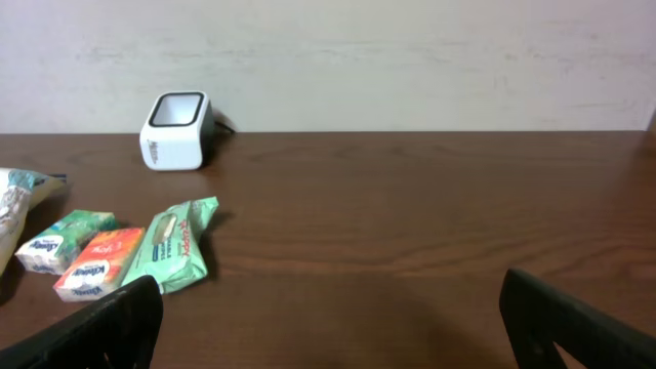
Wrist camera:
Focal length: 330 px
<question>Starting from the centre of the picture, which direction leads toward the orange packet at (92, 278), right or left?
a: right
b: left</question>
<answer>b</answer>
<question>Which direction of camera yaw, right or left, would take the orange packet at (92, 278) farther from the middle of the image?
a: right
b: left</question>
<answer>a</answer>
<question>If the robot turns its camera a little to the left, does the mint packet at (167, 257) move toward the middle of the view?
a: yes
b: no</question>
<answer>a</answer>
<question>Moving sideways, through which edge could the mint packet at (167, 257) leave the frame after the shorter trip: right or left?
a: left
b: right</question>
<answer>a</answer>
